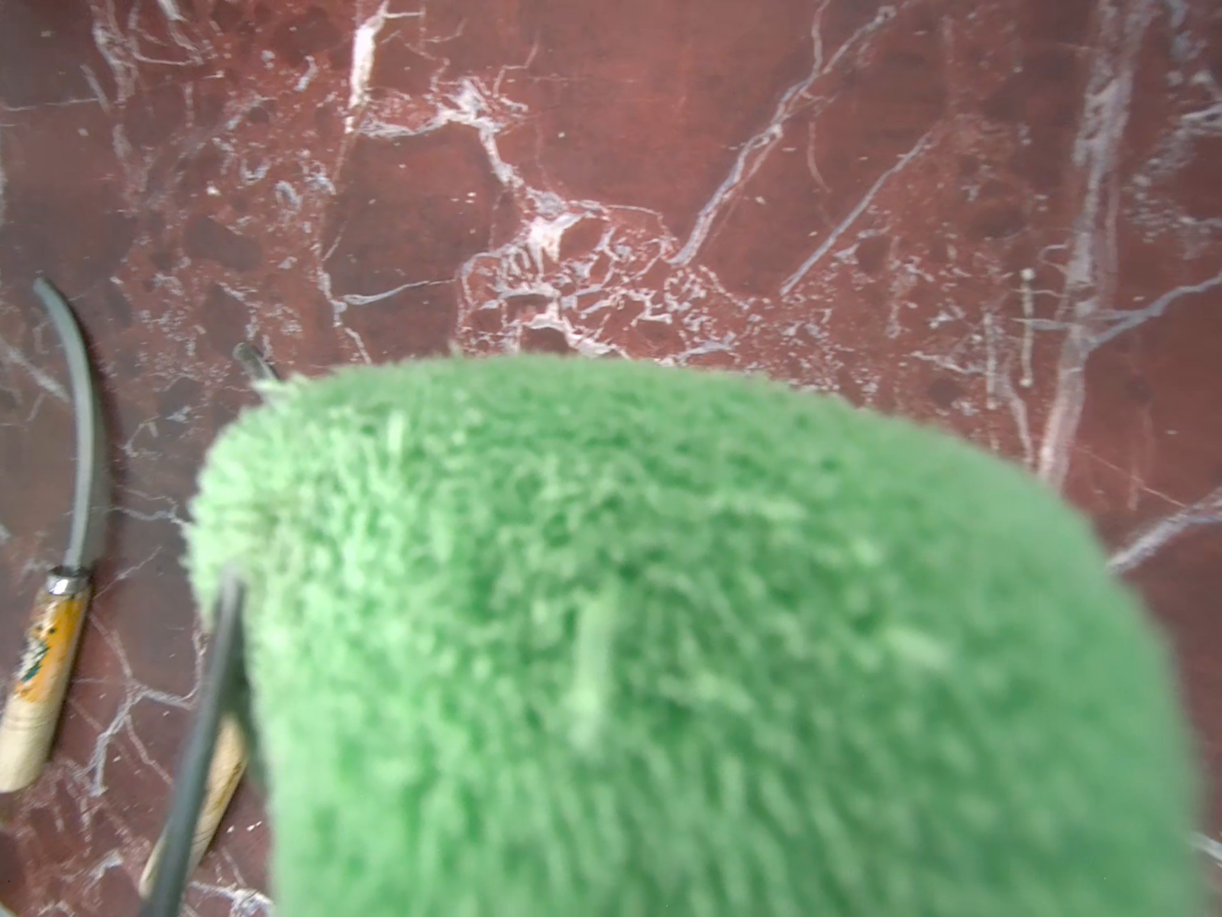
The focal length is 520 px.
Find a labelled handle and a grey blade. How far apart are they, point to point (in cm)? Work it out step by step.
Labelled handle: at (54, 632), depth ~ 29.6 cm
Grey blade: at (79, 374), depth ~ 29.3 cm
Offset across the image ~ 13.9 cm
Depth offset = 29.6 - 29.3 = 0.3 cm
Distance = sqrt(offset across the image**2 + depth offset**2) = sqrt(13.9**2 + 0.3**2) = 13.9 cm
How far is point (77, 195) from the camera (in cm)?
29.2
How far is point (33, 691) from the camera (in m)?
0.299
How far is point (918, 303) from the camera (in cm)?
18.4
